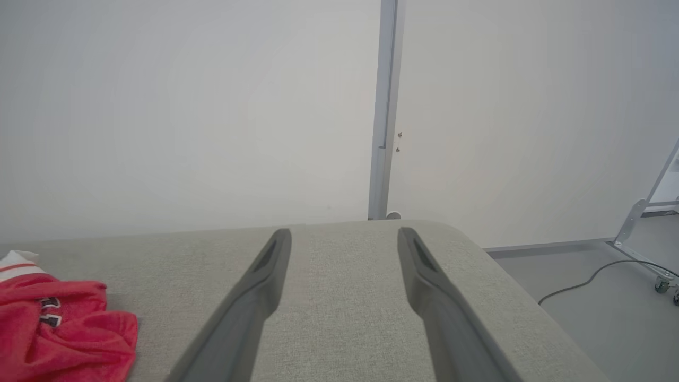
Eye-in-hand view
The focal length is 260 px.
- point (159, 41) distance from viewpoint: 18.0 inches
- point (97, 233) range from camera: 22.3 inches
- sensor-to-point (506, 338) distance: 10.8 inches
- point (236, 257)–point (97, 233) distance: 17.1 inches
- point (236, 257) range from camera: 15.0 inches
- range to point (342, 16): 19.7 inches
